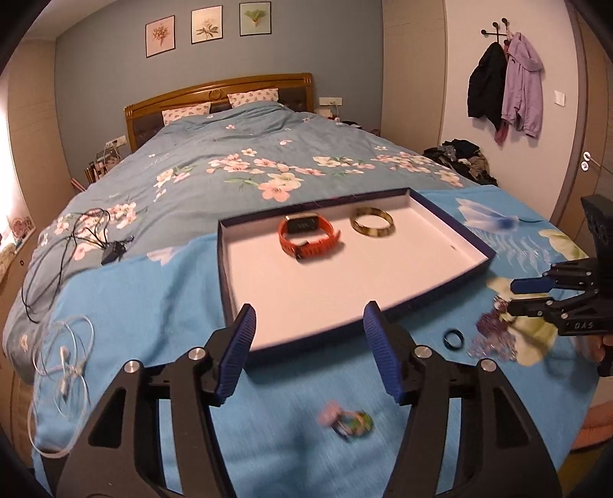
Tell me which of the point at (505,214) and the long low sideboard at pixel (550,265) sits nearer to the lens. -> no long low sideboard in this image
